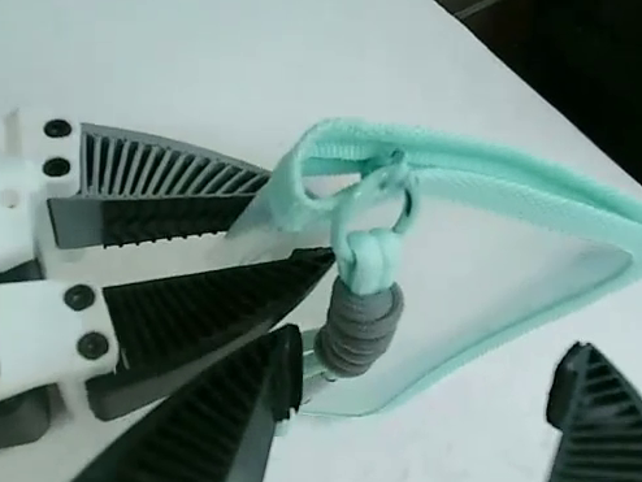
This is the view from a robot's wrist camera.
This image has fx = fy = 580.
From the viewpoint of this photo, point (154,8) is 17.1 in away.
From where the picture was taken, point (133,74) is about 15.8 in away.
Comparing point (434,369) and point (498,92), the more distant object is point (498,92).
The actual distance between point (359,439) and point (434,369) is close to 2.4 in.
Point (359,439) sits 12.6 in from the camera.
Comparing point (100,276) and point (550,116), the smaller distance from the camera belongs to point (100,276).
